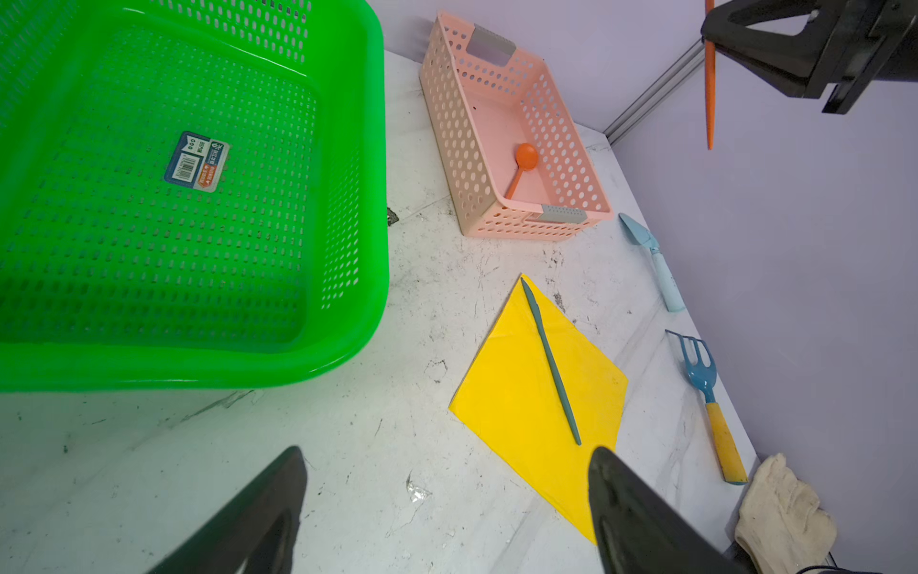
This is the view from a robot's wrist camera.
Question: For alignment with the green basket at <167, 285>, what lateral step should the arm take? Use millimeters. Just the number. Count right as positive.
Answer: -203

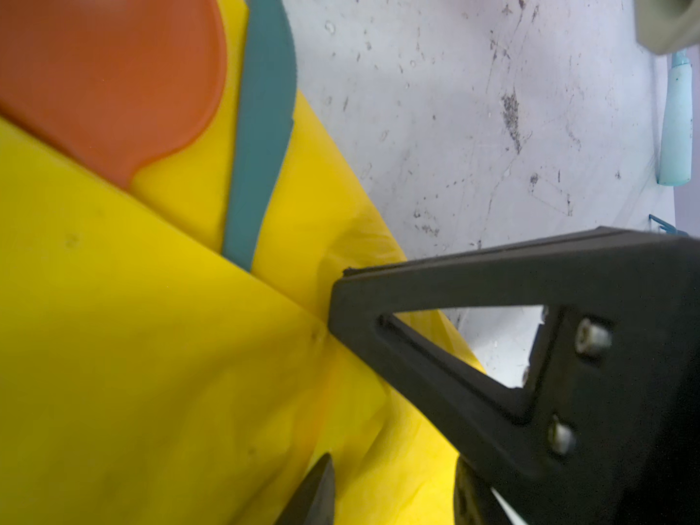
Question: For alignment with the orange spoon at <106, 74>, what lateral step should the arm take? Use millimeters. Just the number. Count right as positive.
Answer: -56

